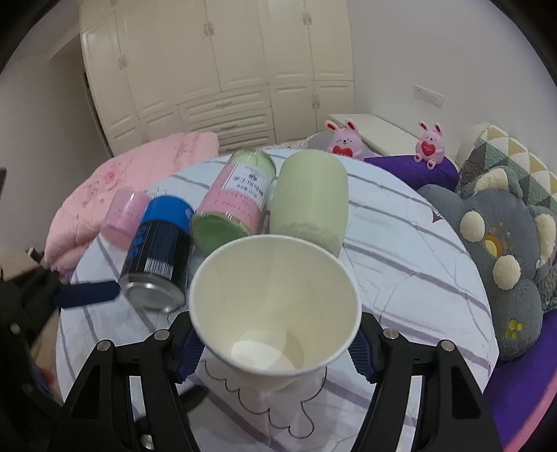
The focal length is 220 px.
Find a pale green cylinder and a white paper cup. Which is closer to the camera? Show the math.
Pale green cylinder: at (310, 200), depth: about 17.3 cm
White paper cup: at (275, 305), depth: about 12.8 cm
Depths: 12.8 < 17.3
Closer: white paper cup
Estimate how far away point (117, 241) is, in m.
0.23
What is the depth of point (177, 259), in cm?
17.3
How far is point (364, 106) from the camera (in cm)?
148.6
